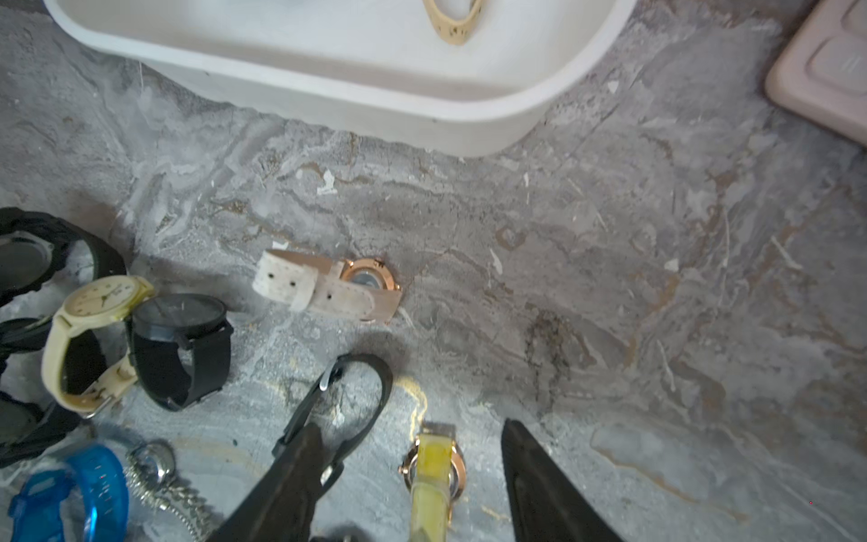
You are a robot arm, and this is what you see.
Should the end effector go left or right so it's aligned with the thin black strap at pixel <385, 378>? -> Left
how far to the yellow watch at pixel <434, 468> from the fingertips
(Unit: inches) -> Approximately 2.3 inches
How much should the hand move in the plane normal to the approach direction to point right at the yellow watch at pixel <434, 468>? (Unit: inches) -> 0.3 inches to the right / 2.1 inches down
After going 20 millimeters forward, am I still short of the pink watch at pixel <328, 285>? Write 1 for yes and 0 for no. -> 1
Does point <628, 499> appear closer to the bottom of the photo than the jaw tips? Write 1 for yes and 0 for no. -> 1
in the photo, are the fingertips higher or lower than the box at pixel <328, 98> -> Lower
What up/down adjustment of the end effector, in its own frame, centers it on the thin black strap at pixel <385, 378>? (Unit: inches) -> 1.0 inches down
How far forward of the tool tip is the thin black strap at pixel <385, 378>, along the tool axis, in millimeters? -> Approximately 50 millimeters
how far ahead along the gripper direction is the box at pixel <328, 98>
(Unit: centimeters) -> Approximately 5.7 centimeters
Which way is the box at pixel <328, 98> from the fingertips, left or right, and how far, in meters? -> 0.032 meters to the left
